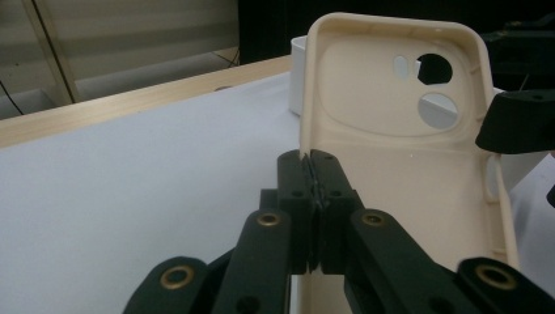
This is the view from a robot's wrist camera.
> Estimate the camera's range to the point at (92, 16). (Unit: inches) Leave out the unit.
46.3
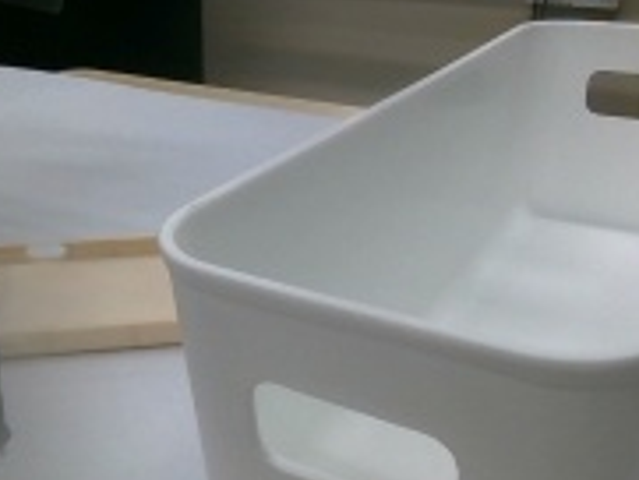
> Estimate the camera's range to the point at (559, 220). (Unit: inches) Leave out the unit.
14.9
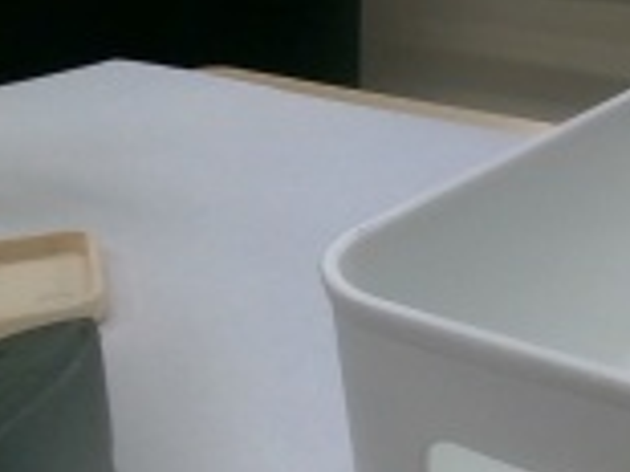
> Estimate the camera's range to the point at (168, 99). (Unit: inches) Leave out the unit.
25.5
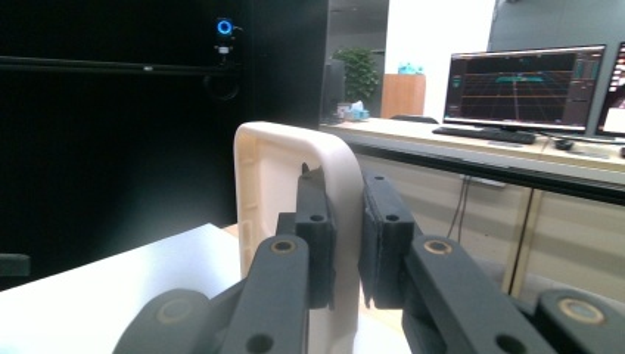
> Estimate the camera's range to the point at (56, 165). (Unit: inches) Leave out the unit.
45.4
